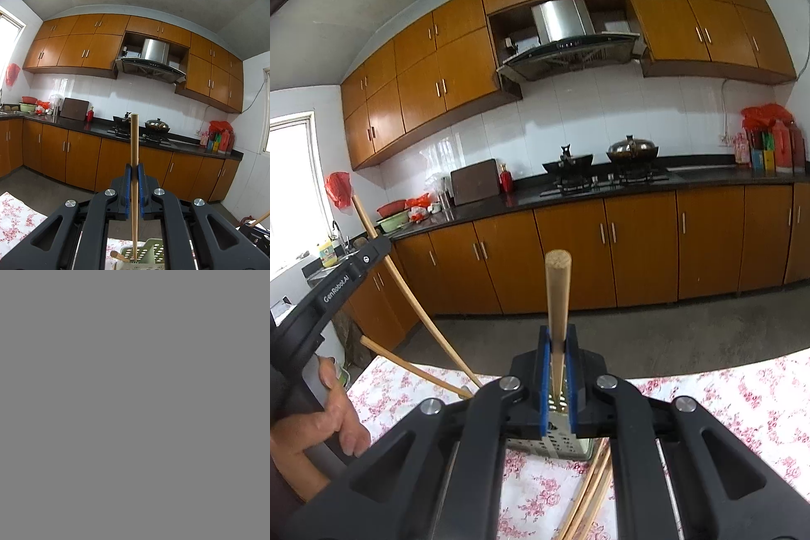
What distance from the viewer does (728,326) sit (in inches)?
42.83

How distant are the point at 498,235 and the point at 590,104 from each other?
1095 mm

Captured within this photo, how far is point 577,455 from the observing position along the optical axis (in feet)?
0.854

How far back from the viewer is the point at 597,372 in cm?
8.6

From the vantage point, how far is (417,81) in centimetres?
127.5

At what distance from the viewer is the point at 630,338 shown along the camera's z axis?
4.220ft

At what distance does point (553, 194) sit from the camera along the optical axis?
53.97 inches

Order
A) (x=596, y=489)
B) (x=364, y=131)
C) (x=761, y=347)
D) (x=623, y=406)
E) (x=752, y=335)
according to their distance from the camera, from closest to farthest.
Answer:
(x=623, y=406)
(x=596, y=489)
(x=761, y=347)
(x=752, y=335)
(x=364, y=131)

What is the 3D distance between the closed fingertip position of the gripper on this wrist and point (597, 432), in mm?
64

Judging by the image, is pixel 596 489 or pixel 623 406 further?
pixel 596 489

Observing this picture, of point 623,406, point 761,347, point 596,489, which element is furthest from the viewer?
point 761,347

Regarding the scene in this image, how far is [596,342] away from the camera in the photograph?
133.1 centimetres

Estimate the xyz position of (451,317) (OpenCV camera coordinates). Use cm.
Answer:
(-70.5, 37.6, 191.5)

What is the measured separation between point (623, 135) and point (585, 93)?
1.308 feet

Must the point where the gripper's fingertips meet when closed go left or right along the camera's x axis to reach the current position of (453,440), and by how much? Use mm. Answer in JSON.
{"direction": "left", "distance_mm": 38}

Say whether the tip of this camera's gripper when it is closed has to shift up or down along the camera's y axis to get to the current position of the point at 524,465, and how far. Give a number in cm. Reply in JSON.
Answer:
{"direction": "down", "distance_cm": 22.8}

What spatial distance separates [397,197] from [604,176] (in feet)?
6.447

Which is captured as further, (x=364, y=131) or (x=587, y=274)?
(x=364, y=131)

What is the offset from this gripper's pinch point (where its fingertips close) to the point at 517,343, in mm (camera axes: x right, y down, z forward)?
(-151, 400, 1362)

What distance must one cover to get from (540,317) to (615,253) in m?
0.675

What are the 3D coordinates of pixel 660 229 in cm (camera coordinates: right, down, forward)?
(61.4, -20.9, 119.1)

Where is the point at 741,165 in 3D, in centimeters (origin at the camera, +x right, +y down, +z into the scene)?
(138.3, -73.3, 124.7)

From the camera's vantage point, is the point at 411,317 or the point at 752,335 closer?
the point at 752,335

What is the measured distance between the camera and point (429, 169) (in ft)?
6.456

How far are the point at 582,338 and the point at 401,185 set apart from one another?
212.2 cm

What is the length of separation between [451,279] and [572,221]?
92.4 cm

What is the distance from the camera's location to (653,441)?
50mm
